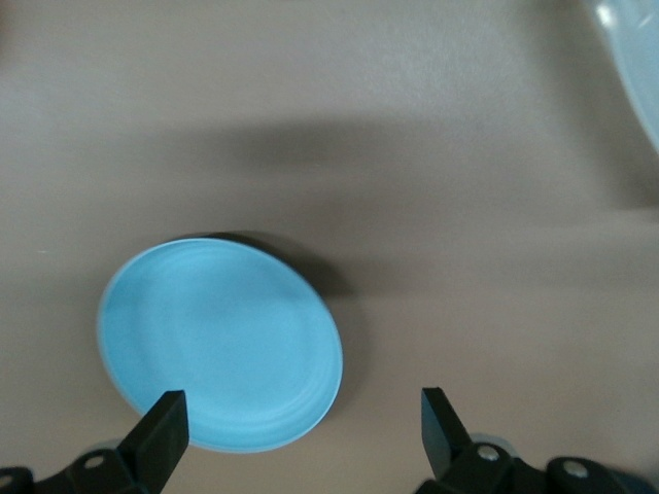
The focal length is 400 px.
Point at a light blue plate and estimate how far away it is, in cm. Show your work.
Pixel: (209, 318)
Endpoints: (112, 280), (329, 406)
Span in the image = √((329 - 112)² + (406 - 280)²) = 251 px
Actual span ≈ 20.6 cm
Distance = focal length × actual span / span in the image = 400 × 20.6 / 251 = 32.8 cm
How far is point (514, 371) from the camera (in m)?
0.329
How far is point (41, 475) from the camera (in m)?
0.419
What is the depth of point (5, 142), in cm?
30.3
